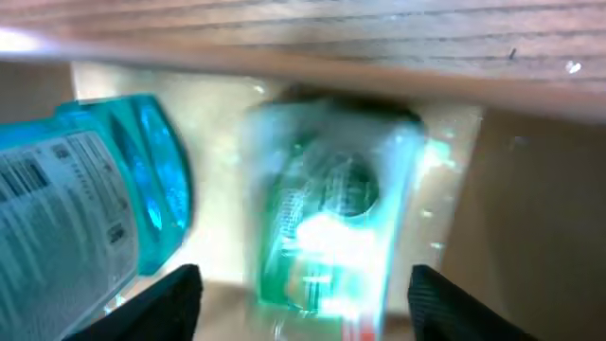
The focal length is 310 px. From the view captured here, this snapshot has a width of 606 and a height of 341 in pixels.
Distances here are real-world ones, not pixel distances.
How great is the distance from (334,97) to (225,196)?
0.071 metres

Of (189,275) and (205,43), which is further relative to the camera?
(205,43)

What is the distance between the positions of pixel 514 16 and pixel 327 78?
73 mm

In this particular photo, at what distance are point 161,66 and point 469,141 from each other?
13.7 centimetres

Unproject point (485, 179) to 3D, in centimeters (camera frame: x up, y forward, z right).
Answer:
(-0.4, 12.9, 7.8)

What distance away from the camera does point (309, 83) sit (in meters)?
0.130

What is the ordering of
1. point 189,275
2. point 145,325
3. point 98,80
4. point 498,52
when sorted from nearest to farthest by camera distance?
point 145,325
point 189,275
point 498,52
point 98,80

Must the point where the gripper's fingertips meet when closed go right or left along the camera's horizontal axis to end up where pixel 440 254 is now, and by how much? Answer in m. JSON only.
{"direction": "right", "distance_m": 0.067}

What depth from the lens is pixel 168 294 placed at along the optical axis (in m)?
0.074

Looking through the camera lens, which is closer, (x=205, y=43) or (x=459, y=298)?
(x=459, y=298)

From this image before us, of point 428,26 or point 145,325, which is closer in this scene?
point 145,325

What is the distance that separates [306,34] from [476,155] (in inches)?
3.44

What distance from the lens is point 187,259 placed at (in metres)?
0.165

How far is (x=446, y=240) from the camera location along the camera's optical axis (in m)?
0.142

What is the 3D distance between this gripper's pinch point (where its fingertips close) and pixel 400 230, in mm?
68

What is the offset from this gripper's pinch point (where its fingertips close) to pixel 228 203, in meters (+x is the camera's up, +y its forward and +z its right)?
(0.018, 0.057, -0.035)

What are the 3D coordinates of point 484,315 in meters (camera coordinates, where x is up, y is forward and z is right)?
(-0.030, 0.062, 0.037)

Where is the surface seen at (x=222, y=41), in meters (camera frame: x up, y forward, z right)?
(0.055, 0.131, -0.033)

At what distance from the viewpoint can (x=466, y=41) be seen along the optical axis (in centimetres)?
11.9

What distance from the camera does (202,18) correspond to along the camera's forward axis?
12.9cm

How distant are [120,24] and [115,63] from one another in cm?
1.7

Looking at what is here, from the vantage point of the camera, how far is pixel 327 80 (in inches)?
5.05

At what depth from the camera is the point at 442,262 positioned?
0.144 metres

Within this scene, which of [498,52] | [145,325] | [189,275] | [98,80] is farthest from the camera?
[98,80]

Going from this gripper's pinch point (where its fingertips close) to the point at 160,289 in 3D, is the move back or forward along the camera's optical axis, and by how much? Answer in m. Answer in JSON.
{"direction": "back", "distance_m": 0.020}

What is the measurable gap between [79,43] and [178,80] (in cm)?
5.0

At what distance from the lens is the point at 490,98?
0.122 m
